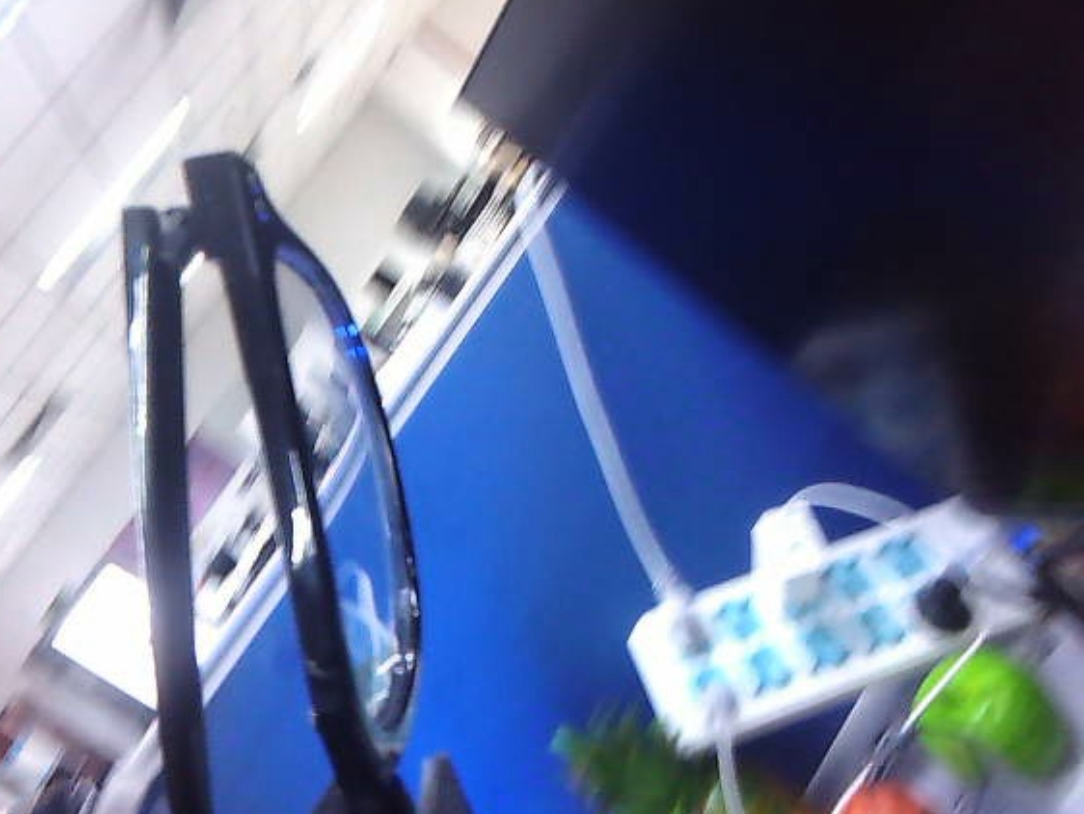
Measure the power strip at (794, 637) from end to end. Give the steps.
Actual size ≈ 27.3 cm
Edges: (646, 691), (1017, 558)
Apparent size = √((1017 − 646)² + (691 − 558)²) = 394 px
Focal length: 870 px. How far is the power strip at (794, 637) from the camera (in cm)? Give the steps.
Depth = focal length × actual size ÷ apparent size = 870 × 27.3 ÷ 394 = 60.3 cm
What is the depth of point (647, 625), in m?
0.667
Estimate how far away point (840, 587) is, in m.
0.644
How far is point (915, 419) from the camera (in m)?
0.418
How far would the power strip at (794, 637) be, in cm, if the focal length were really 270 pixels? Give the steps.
Depth = focal length × actual size ÷ apparent size = 270 × 27.3 ÷ 394 = 18.7 cm
